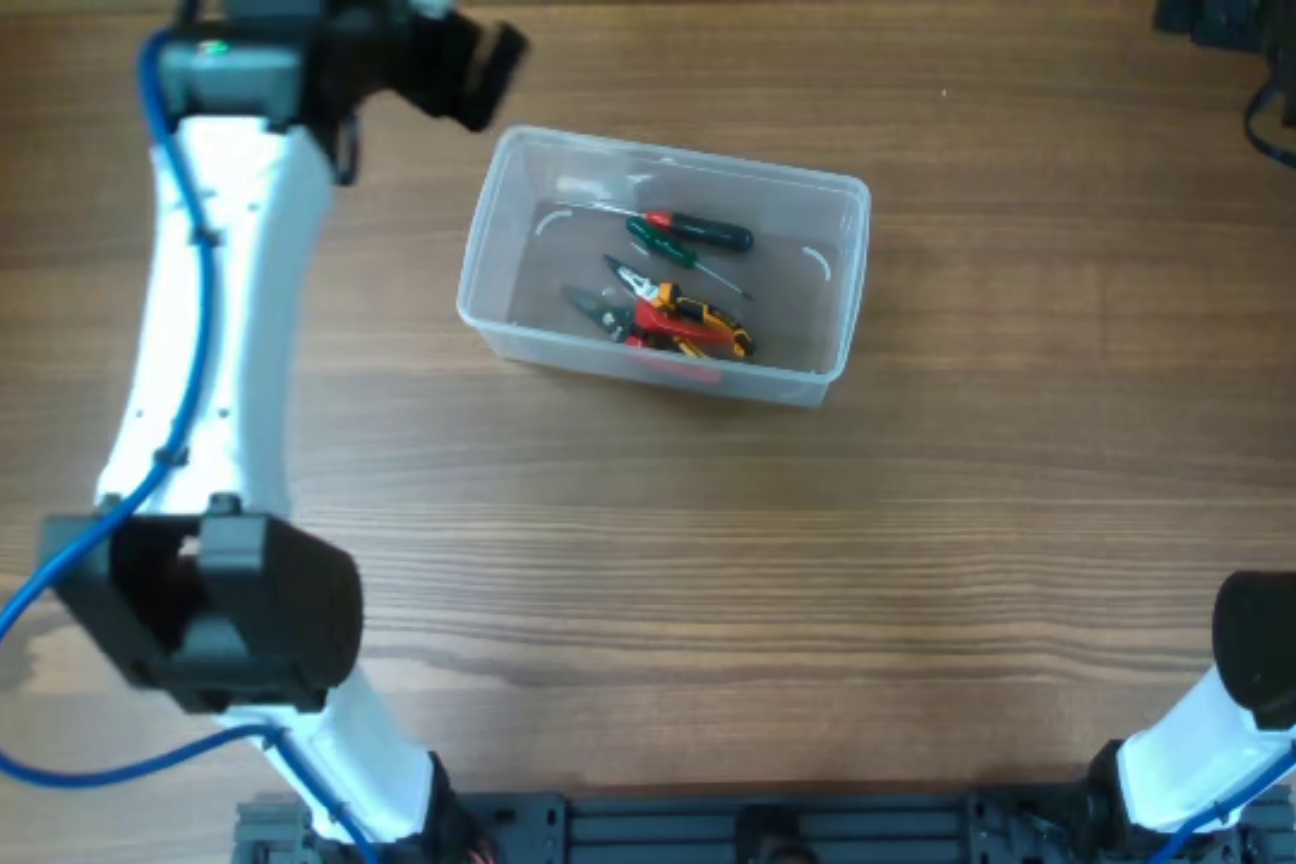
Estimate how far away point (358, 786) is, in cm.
60.0
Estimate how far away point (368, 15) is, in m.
0.590
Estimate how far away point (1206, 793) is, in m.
0.612
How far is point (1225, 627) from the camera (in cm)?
52.0
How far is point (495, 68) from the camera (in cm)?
66.6
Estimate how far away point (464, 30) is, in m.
0.638
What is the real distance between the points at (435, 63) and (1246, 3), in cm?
45.8
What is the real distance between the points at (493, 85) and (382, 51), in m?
0.085
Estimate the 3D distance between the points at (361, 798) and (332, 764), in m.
0.049
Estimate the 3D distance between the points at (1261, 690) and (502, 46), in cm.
54.0
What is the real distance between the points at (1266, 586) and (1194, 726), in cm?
15.2
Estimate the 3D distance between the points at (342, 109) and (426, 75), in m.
0.149
